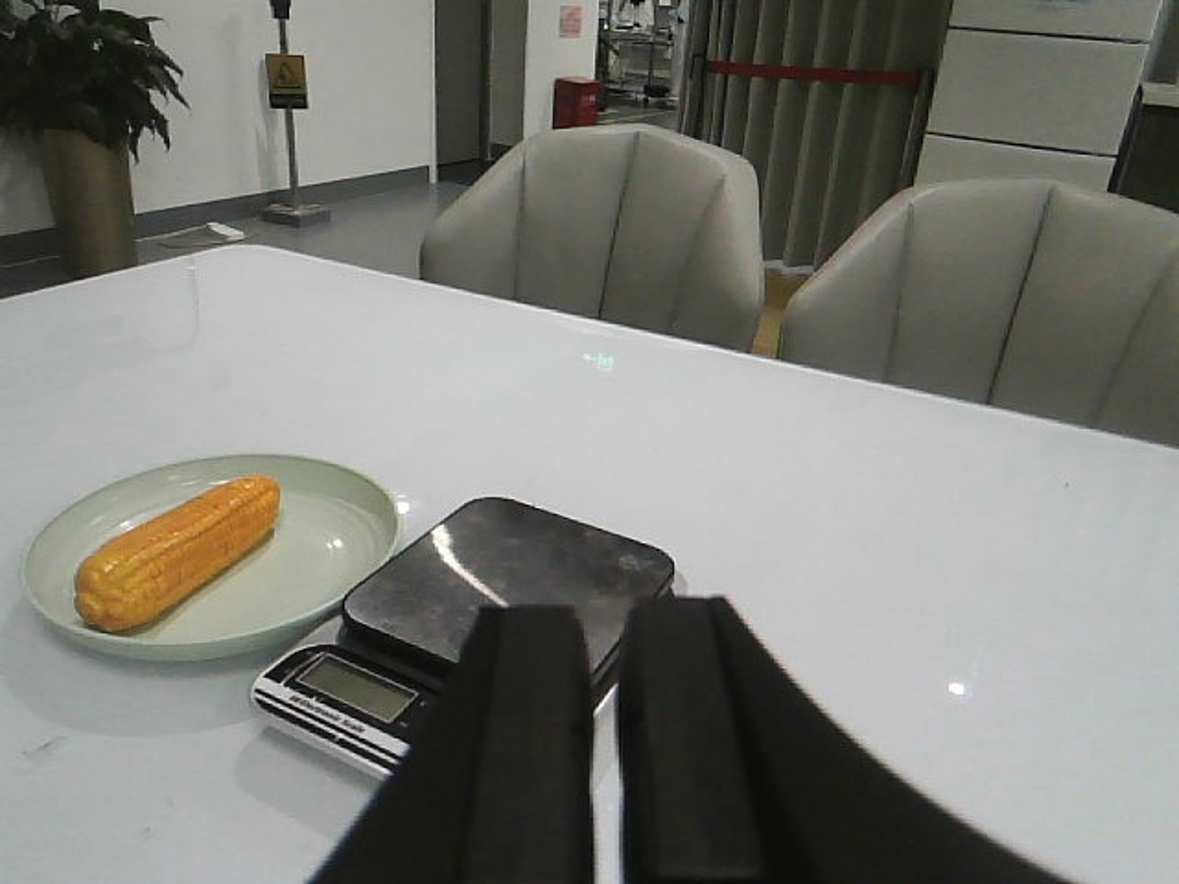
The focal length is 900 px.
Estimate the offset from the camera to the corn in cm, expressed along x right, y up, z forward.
(-21.3, -6.8, 48.2)
